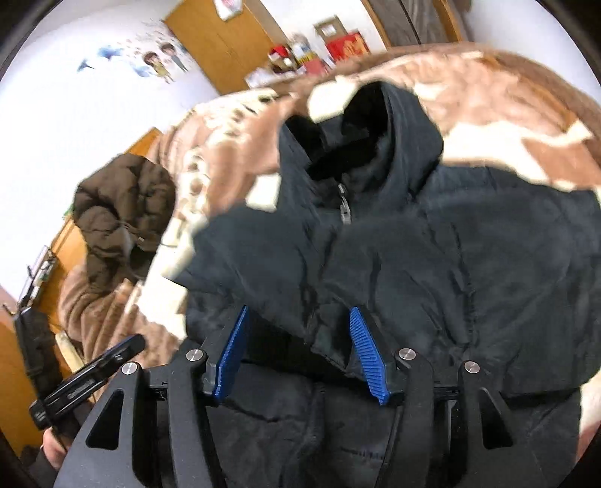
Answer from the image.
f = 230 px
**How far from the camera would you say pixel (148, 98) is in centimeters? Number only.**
126.4

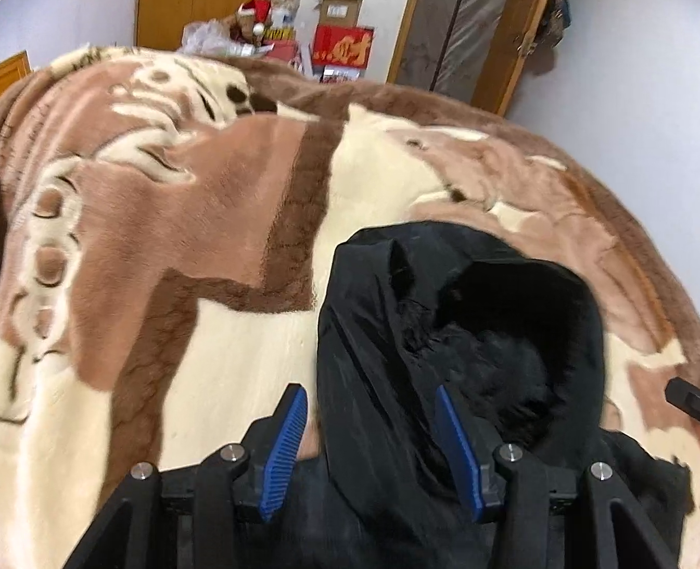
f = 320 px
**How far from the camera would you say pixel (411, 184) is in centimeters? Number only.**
43.9

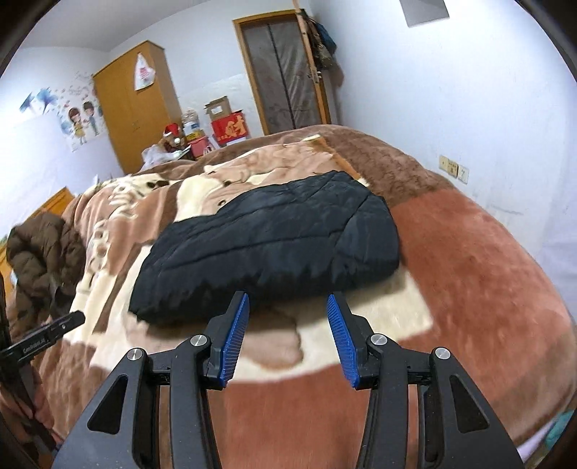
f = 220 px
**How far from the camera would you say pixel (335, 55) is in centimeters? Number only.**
176.1

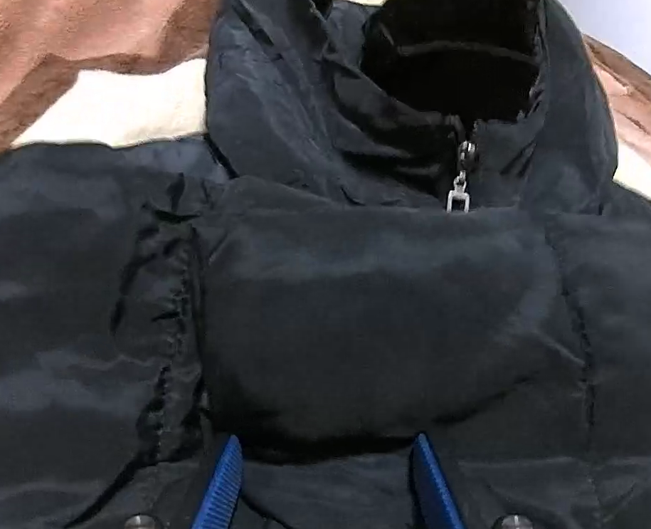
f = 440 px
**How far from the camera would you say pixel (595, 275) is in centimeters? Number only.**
12.5

